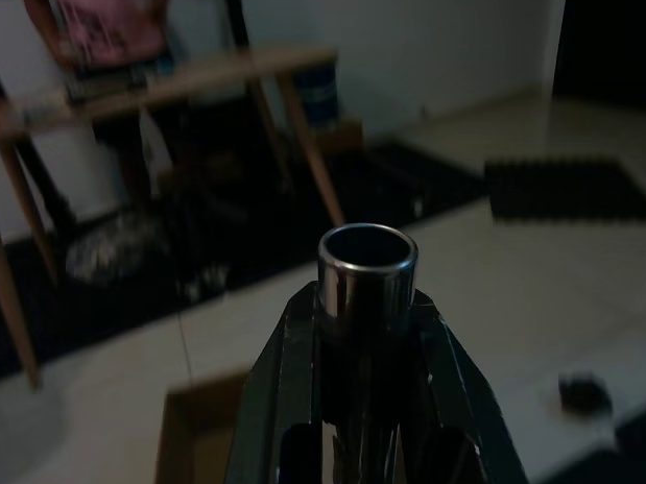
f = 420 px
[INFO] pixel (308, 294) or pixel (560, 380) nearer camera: pixel (308, 294)
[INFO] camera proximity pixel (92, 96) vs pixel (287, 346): pixel (287, 346)
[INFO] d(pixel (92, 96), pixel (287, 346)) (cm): 102
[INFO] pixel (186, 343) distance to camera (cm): 109
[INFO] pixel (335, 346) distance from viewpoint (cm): 7
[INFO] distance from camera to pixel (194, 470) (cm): 78
